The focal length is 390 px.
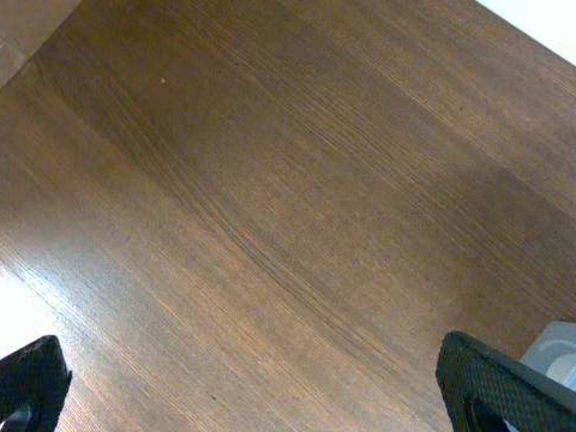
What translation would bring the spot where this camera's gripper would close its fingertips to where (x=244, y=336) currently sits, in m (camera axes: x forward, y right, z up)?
(0.344, -0.042, -0.103)

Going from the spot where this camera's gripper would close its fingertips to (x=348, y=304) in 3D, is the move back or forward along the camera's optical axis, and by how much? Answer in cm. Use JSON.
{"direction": "forward", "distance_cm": 34.8}

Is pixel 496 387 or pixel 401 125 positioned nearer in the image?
pixel 496 387

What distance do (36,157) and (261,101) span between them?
29.5 centimetres

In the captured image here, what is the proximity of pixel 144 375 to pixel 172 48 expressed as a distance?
1.322ft

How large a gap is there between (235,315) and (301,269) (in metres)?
0.092

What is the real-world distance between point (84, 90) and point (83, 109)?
0.086 feet

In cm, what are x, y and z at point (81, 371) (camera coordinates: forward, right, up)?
(43.5, -24.2, -18.2)

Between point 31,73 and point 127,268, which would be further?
point 31,73

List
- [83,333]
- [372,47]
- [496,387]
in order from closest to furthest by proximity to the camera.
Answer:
[496,387] < [83,333] < [372,47]

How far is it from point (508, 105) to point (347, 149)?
0.193m

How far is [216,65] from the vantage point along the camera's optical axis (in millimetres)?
486

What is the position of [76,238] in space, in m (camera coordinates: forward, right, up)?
(0.457, -0.260, -0.027)

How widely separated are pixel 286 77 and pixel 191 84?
0.391 ft

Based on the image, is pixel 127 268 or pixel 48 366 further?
pixel 127 268

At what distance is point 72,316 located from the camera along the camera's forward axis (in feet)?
1.456

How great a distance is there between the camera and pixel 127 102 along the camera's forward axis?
1.577ft

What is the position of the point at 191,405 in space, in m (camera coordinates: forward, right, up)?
(0.429, -0.109, -0.213)

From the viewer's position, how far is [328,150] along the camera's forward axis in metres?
0.468

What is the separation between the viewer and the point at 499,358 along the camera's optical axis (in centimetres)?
8.0

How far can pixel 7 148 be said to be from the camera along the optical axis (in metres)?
0.474

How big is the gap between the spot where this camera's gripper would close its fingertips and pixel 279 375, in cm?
36.6

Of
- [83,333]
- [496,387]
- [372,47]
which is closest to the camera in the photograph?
[496,387]

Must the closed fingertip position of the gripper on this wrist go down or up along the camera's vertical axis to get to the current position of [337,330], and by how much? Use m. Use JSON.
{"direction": "down", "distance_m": 0.093}

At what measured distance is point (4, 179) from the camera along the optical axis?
469 millimetres

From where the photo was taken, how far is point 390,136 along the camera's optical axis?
470 millimetres

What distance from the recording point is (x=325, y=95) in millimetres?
478
